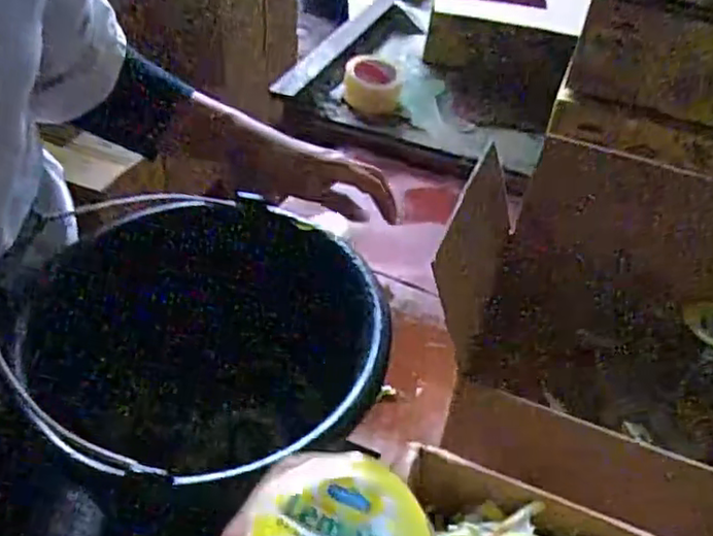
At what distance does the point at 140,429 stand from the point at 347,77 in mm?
806

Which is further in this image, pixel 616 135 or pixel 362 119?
pixel 362 119

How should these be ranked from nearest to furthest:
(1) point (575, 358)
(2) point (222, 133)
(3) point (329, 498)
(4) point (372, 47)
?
(3) point (329, 498) < (2) point (222, 133) < (1) point (575, 358) < (4) point (372, 47)

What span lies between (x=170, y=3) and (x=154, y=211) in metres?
1.14

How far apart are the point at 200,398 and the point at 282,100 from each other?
709mm

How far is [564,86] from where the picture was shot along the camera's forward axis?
100.2cm

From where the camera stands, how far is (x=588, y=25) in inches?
37.74

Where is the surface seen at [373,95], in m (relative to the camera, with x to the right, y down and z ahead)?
(0.029, -0.299, 1.189)

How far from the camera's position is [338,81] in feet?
3.90

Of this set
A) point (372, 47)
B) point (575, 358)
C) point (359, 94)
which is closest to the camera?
point (575, 358)

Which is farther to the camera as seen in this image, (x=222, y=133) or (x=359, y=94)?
(x=359, y=94)

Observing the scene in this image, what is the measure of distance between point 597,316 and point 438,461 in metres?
0.29

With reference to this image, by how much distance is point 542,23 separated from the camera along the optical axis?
4.270 feet

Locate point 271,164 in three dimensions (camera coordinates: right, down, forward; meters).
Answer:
(-0.082, -0.100, 0.666)

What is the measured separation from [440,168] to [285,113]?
277mm

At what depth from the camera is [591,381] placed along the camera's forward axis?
0.74 m

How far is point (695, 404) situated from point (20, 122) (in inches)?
26.06

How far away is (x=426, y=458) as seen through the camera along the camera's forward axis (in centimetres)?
55.6

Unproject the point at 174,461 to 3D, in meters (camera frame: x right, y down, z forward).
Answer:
(-0.146, 0.155, 0.553)

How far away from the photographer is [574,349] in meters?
0.75

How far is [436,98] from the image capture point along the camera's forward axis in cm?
127.0

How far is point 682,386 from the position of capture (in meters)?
0.70
